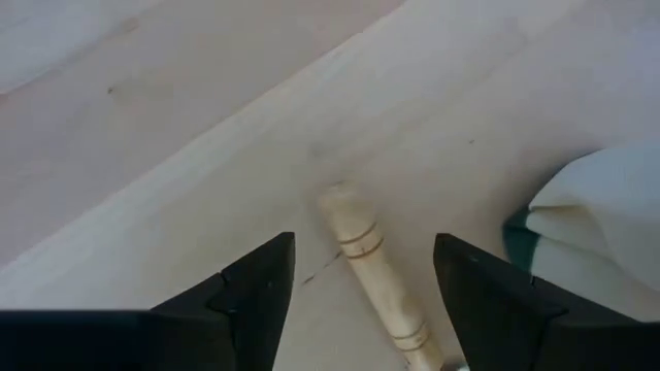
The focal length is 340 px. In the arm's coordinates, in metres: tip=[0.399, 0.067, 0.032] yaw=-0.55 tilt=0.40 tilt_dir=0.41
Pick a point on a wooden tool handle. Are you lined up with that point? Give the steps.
Wooden tool handle: at (368, 269)
Going straight down, the gripper lands at: (342, 234)
Gap right in the image ~ 0.011 m
Gap up in the image ~ -0.016 m
Image right, in the arm's axes = (cos(yaw), sin(yaw)) = (cos(-0.55), sin(-0.55)) = (0.853, -0.523)
Image up, in the arm's axes = (-sin(yaw), cos(yaw)) = (0.523, 0.853)
Move = gap right * image right + gap up * image up = 0.011 * (0.853, -0.523) + (-0.016) * (0.523, 0.853) = (0.001, -0.019) m
New position = tip + move = (0.399, 0.067) + (0.001, -0.019) = (0.400, 0.048) m
Distance to move = sqrt(0.001**2 + (-0.019)**2) = 0.019 m
Lined up (within 0.02 m)? 0.019 < 0.02, so yes
